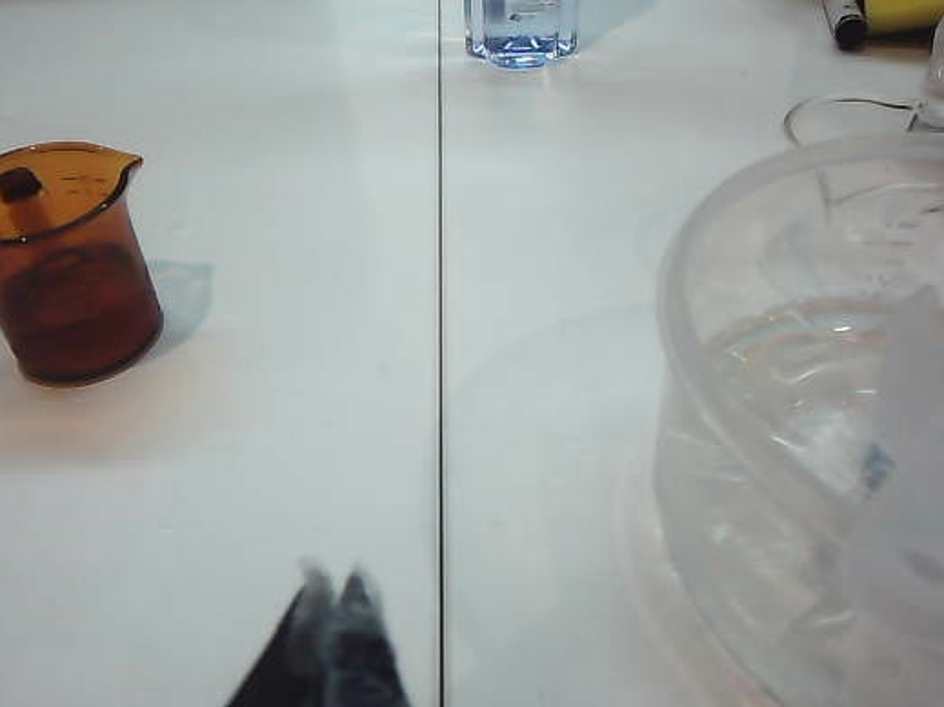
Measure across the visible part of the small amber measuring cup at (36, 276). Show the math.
True size ≈ 7.9 cm
Opposite edges: (20, 150), (50, 384)
Size in pixels = sqrt((50 - 20)^2 + (384 - 150)^2) = 236 px
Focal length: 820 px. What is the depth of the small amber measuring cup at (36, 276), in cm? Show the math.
Distance = focal length * true size / size in pixels = 820 * 7.9 / 236 = 27.4 cm
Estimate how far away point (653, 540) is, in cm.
22.0
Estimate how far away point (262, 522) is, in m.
0.23
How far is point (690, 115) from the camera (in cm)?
39.4
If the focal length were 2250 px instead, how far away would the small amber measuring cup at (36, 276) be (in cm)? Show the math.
Distance = focal length * true size / size in pixels = 2250 * 7.9 / 236 = 75.3 cm
